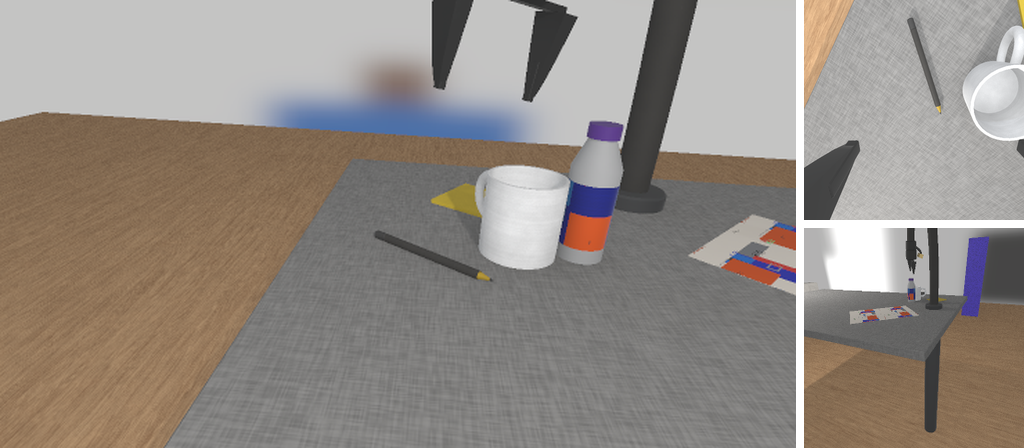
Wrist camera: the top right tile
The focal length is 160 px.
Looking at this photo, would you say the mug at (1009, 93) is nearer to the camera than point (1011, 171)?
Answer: Yes
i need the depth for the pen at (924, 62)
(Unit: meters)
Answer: 0.231 meters
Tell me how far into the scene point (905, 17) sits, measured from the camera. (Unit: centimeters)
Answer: 22.5 centimeters
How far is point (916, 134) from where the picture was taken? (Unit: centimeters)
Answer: 28.0 centimeters
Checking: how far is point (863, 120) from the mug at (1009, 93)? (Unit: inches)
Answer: 9.2 inches
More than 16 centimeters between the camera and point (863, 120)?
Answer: Yes
